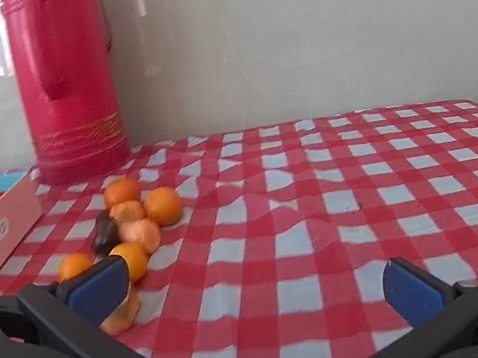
Where along the depth axis is the red flask, counting from the camera?
16.6 inches

How broad is the fruit at (162, 205)?
1.4 inches

Now find how far the fruit at (162, 205) is from the red flask at (51, 2).
12.1 inches

Give me the range from the camera to the fruit at (162, 205).
14.3 inches

